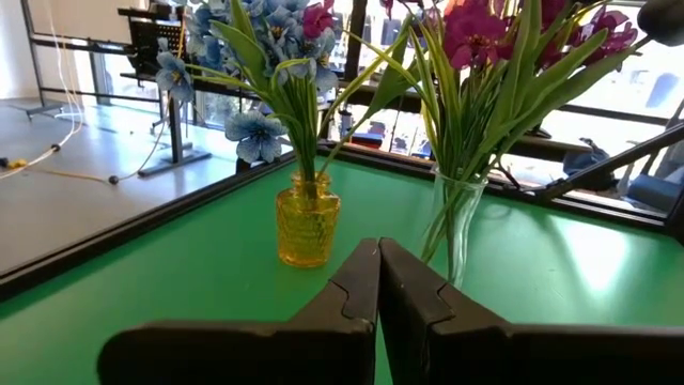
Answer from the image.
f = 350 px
(1) check: width of the yellow vase < 0.033 m? Return a boolean.
Solution: false
